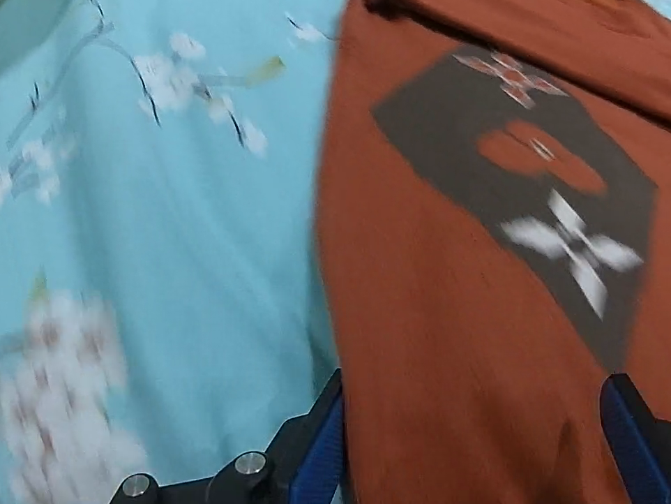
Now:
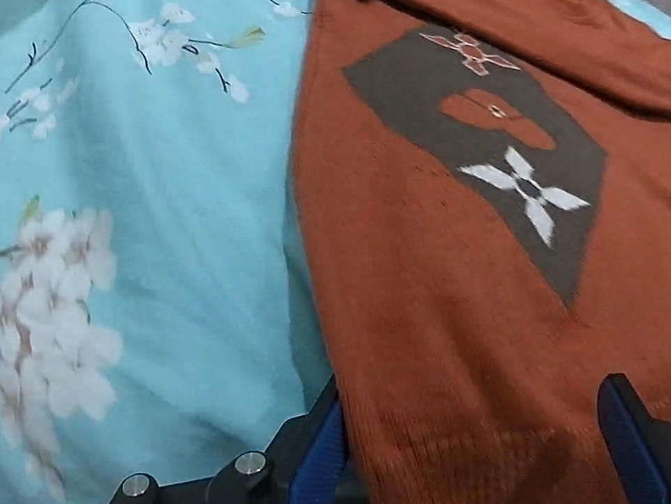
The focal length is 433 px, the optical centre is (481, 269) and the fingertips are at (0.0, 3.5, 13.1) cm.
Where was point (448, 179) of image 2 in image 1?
[488, 242]
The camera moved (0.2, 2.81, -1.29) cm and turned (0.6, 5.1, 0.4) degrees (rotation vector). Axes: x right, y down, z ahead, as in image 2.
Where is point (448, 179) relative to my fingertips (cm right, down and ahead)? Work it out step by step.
Match in image 1: (488, 242)
Lens distortion: small
With the camera's turn undone = (488, 242) rotated by (-0.6, -5.1, -0.4) degrees = (449, 247)
Parallax in y = 247 − 179 = 68 px
Pixels from centre = 247 − 269 = -22 px
Depth = (focal length × move down − pixels from centre × move ahead) / parallax = (433 × 2.81 − (-22) × (-1.29)) / 68 = (1216.73 − 28.38) / 68 = 1188.35 / 68 = 17.5 cm
Right of the camera = (x − centre x) × depth / focal length = (448 − 481) × 17.5 / 433 = -1.3 cm
Down from the camera = (y − centre y) × depth / focal length = (179 − 269) × 17.5 / 433 = -3.6 cm
Offset = (right, down, depth) − fingertips = (-1.3, -3.6, 17.5) − (0.0, 3.5, 13.1) = (-1.3, -7.1, 4.4) cm
Between the fingers? no
